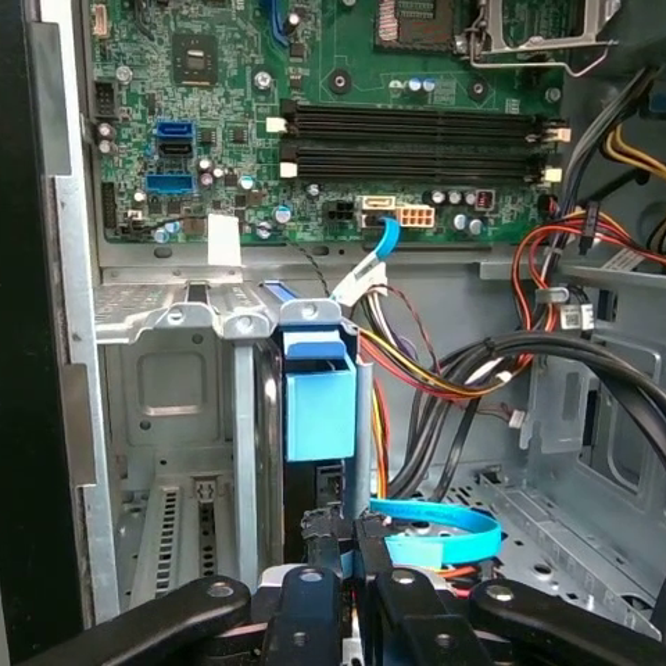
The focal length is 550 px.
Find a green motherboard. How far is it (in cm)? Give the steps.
Position in the image: (210, 93)
Endpoints: (96, 122), (536, 122)
Size in the image = 536 - 96 = 440 px
Actual size ≈ 22.6 cm
Distance from the camera = focal length * actual size / size in the image = 550 * 22.6 / 440 = 28.2 cm
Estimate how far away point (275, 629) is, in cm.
9.1
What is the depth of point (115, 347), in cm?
29.6
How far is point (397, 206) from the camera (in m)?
0.288
